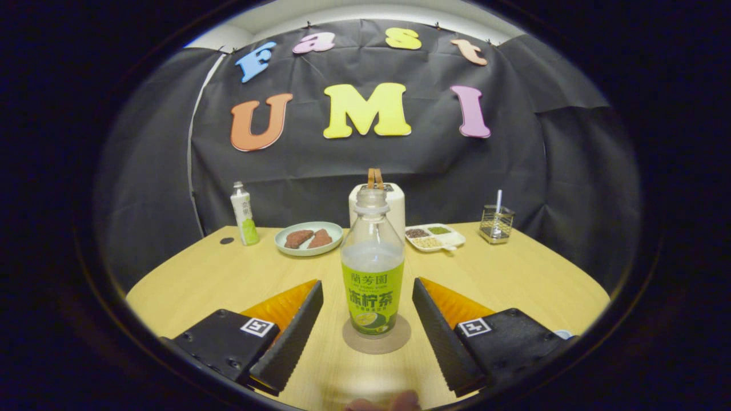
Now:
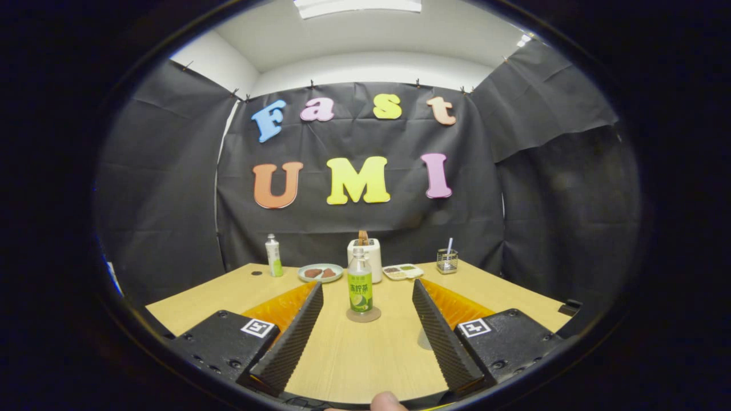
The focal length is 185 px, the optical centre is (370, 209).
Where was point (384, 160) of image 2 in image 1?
[401, 87]
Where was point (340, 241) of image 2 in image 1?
[340, 189]
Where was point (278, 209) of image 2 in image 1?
[259, 150]
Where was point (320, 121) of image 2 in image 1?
[317, 51]
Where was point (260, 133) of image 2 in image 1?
[244, 74]
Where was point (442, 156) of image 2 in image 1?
[476, 91]
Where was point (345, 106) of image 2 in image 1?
[349, 37]
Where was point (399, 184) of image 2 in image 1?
[423, 114]
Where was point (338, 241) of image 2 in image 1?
[339, 189]
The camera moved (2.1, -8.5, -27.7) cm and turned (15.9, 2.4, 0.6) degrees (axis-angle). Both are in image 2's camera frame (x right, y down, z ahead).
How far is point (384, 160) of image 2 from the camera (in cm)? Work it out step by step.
Same point in image 1: (401, 87)
Lens distortion: too large to triangulate
Depth ~ 99.6 cm
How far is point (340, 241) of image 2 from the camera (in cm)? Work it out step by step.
Same point in image 1: (340, 189)
Lens distortion: small
Without the rotation = (340, 189) rotated by (-15.9, -2.4, -0.6) degrees = (332, 241)
Parallax in x = 332 - 340 = -8 px, too small to triangulate
Depth ~ 94.2 cm
